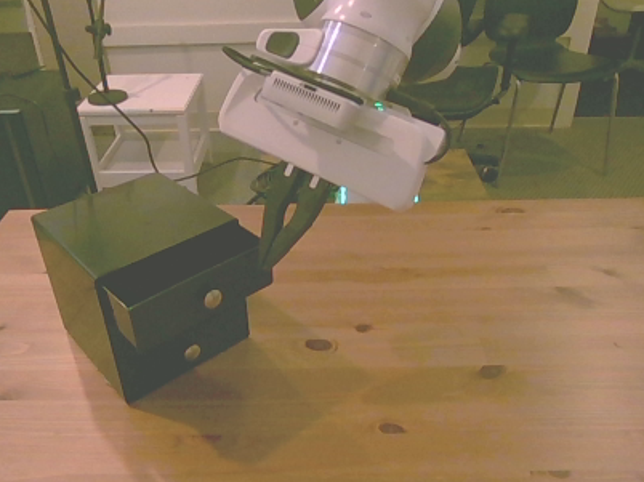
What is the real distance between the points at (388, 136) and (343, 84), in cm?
5.9
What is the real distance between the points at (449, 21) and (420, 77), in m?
0.060
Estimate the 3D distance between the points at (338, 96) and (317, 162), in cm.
5.9
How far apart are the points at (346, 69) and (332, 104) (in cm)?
3.2
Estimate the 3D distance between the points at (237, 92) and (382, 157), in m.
0.151
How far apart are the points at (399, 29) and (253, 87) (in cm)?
14.0
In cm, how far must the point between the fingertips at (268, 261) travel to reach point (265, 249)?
1.6
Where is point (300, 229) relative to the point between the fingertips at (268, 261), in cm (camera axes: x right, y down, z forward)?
3.0, -3.0, -0.9
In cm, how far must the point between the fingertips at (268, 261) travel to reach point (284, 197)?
6.3
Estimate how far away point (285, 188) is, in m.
0.568
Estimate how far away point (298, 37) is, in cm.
54.2
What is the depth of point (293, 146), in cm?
55.9
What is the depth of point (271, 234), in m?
0.573
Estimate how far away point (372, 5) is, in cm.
51.3
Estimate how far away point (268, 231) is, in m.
0.574
